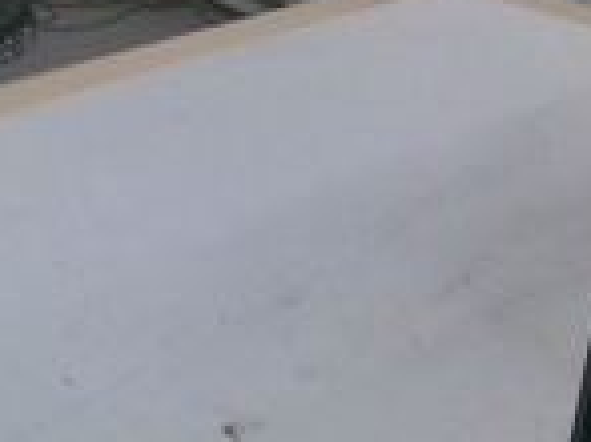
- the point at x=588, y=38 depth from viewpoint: 26.1 inches.
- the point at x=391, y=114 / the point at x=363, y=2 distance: 10.5 inches.
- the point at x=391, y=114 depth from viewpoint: 20.0 inches.
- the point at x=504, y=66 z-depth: 23.5 inches.
